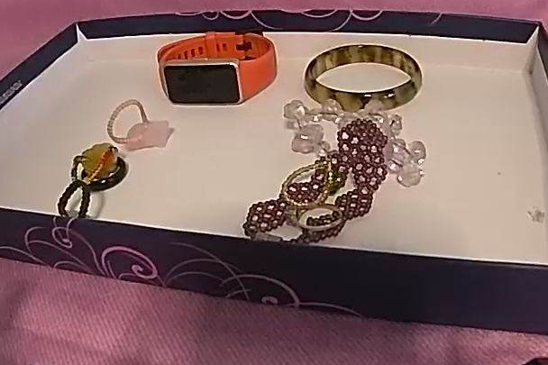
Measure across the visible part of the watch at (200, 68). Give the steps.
Real span: about 6.3 cm
Opposite edges: (159, 68), (276, 68)
Span in pixels = 276 - 159 = 117 px
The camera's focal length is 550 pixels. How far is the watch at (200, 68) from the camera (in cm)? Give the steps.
Depth = focal length * real span / span in pixels = 550 * 6.3 / 117 = 29.6 cm
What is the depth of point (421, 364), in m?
0.161
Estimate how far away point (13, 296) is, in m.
0.200
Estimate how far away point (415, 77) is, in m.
0.270
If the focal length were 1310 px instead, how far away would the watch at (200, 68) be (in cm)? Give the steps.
Depth = focal length * real span / span in pixels = 1310 * 6.3 / 117 = 70.5 cm
